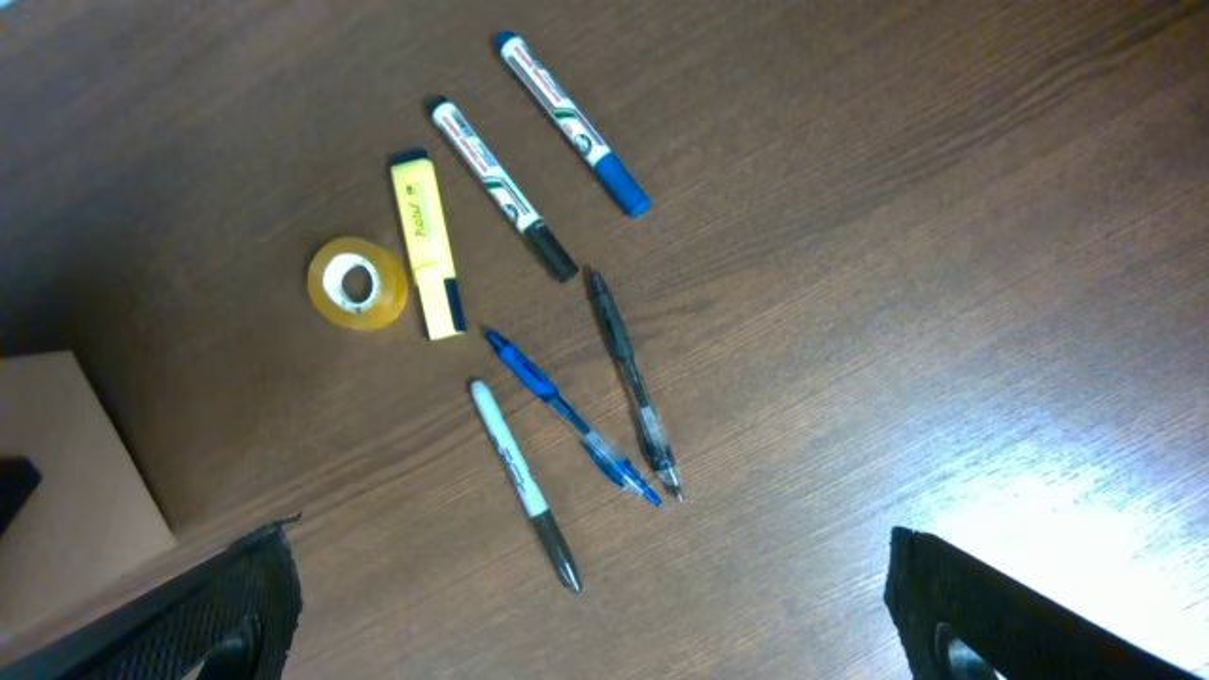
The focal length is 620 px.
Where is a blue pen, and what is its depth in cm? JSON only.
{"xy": [614, 463], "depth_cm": 35.9}
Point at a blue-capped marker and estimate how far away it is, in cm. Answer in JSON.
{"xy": [531, 72], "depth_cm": 36.8}
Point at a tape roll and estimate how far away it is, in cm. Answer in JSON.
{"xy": [350, 254], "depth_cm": 36.7}
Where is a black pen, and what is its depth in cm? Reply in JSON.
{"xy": [656, 452], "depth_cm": 35.8}
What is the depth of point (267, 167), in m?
0.395
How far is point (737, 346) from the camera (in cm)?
36.3
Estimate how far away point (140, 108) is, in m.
0.406
